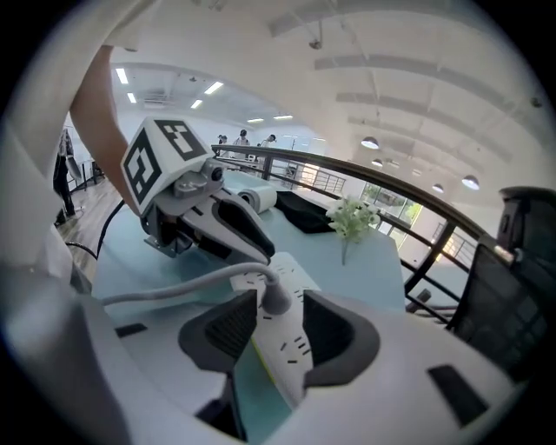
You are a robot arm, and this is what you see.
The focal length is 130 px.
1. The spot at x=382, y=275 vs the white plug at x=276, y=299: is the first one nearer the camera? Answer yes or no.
No
